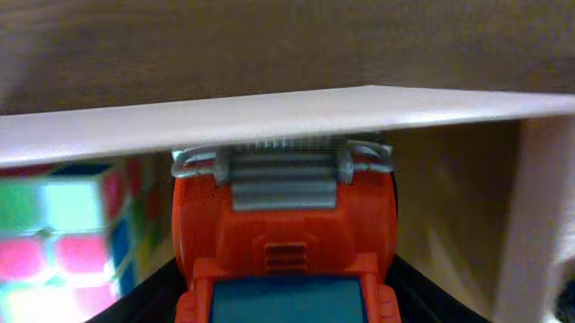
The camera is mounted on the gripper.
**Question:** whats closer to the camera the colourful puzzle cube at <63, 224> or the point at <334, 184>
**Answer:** The point at <334, 184>

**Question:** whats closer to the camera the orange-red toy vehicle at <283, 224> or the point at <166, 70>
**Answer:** The orange-red toy vehicle at <283, 224>

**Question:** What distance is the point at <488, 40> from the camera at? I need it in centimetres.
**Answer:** ~15.5 centimetres

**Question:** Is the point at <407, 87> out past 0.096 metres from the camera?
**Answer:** Yes

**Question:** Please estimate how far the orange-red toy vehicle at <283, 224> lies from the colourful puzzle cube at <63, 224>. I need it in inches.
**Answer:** ~3.0 inches

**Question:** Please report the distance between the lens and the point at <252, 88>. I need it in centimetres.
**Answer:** ~14.6 centimetres

